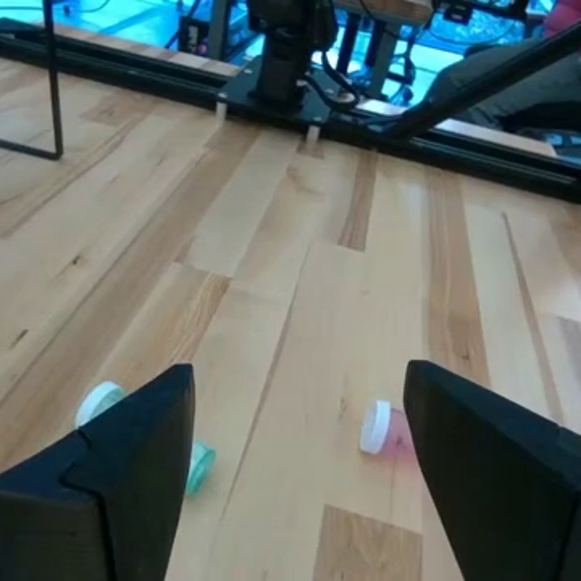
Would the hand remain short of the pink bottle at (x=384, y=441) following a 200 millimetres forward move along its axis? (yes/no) no
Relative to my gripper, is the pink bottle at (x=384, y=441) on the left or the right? right
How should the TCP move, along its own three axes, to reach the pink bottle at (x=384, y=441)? right 55 millimetres, down 102 millimetres, forward 124 millimetres
